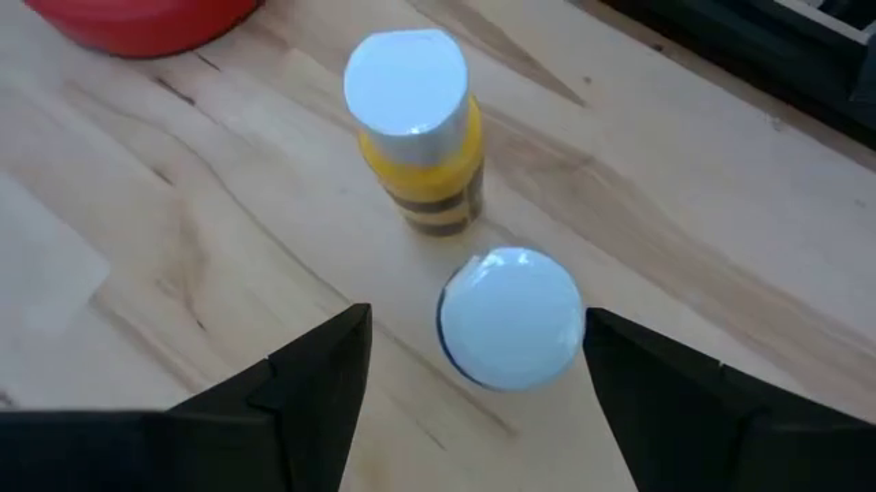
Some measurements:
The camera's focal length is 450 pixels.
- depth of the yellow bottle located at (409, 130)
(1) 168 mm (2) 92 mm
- 2
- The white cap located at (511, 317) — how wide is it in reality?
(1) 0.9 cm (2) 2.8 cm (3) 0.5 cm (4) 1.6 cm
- 2
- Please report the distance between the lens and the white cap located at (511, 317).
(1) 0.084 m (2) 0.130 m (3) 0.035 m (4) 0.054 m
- 1
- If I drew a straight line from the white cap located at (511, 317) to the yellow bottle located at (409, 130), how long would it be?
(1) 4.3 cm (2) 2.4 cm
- 1
